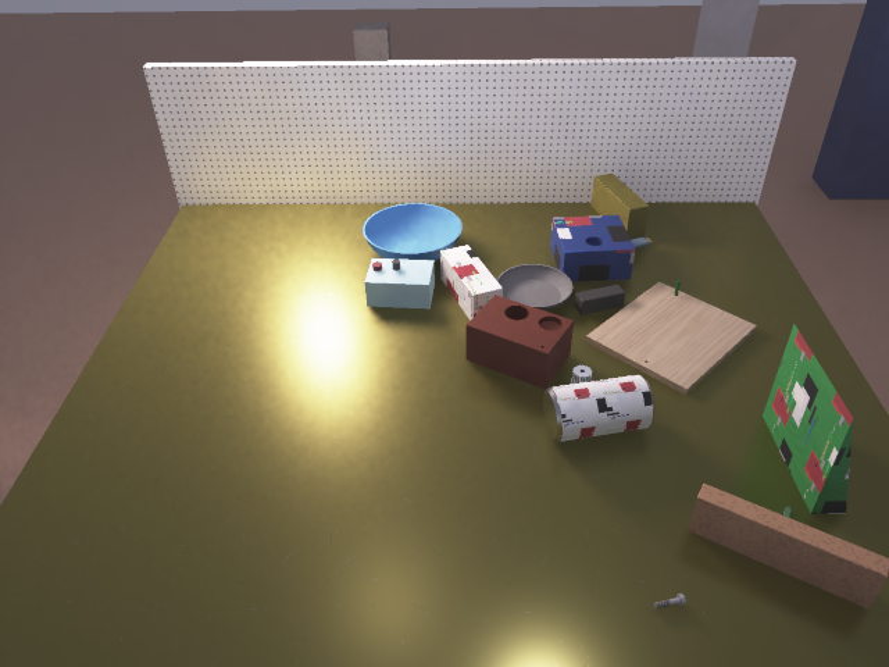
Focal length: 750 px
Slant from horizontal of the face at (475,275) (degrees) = 0
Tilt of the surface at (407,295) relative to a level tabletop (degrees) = 90
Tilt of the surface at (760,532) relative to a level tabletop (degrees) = 89
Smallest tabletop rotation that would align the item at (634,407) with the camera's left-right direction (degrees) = 11
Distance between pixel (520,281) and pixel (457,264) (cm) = 11.3
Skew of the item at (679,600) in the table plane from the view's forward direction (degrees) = 77
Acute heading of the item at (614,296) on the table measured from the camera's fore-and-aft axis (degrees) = 73
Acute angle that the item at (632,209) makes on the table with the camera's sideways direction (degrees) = 72
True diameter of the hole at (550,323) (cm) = 3.2
